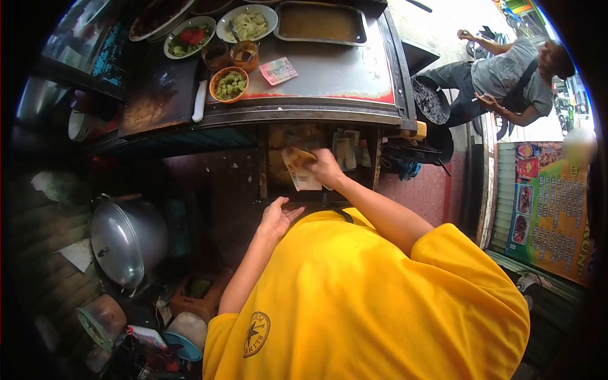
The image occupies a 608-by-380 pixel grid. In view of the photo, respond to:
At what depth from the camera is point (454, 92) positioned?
4.559ft

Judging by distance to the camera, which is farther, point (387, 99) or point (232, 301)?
point (387, 99)

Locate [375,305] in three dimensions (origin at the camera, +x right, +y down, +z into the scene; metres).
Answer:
(0.078, 0.123, 0.179)

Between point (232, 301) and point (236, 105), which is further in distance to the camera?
point (236, 105)

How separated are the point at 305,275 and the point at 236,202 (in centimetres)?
107.6

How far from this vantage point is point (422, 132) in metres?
0.482

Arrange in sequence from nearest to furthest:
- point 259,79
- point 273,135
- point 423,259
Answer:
point 423,259 → point 259,79 → point 273,135

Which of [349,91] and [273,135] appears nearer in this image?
[349,91]

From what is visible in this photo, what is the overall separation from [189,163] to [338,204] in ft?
3.666

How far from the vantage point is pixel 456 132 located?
4.544 ft

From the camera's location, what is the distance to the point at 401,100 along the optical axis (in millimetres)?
447

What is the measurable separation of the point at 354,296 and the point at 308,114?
37.5 centimetres

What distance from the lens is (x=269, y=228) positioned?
46.5 centimetres

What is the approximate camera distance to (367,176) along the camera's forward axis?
2.006 feet

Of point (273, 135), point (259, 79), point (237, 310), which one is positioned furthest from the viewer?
point (273, 135)

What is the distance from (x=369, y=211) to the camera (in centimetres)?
40.5

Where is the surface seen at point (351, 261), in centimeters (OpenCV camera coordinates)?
(6.6, 9.6, 26.3)

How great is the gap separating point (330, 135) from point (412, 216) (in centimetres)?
35.4

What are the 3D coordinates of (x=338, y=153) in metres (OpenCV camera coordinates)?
(0.104, -0.129, 0.591)

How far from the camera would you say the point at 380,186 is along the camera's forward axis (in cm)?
137.2

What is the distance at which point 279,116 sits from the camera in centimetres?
40.9

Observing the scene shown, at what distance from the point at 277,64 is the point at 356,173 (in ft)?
1.379

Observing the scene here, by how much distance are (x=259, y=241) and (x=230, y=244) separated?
0.878 m
